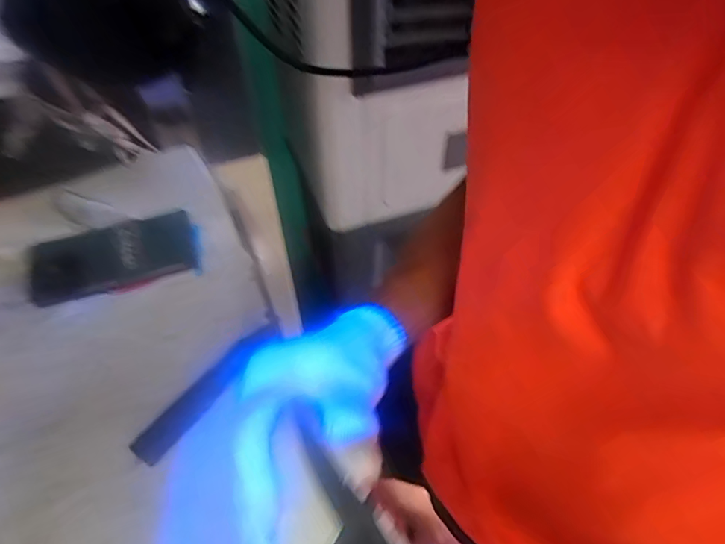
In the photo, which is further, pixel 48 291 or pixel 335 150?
pixel 335 150

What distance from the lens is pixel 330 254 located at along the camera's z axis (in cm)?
92.9

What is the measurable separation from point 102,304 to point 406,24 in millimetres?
516

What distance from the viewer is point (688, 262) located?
7.07 inches

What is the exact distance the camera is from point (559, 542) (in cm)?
32.4

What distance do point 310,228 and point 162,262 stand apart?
0.385 metres

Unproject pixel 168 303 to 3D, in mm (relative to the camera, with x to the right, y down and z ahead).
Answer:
(-203, 33, 485)

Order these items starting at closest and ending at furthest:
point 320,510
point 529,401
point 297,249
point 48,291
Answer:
1. point 320,510
2. point 529,401
3. point 48,291
4. point 297,249

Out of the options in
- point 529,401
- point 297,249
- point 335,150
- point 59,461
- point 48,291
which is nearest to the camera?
point 529,401

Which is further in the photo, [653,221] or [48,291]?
[48,291]

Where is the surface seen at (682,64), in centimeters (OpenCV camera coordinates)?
(11.7, -7.6, 16.9)

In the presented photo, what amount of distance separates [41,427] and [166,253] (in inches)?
7.96

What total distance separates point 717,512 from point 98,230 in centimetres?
57.9

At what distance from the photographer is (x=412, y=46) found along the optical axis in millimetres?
651

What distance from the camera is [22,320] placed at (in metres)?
0.467

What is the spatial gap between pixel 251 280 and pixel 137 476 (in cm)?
21.3

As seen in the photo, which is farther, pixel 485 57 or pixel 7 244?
pixel 7 244

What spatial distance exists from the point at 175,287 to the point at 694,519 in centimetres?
46.8

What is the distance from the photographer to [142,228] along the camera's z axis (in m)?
0.524

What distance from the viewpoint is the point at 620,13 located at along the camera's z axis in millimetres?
183

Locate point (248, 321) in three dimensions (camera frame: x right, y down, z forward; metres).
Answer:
(-0.116, 0.051, 0.467)

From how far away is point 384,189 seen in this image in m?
0.856

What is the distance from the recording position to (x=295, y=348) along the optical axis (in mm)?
307
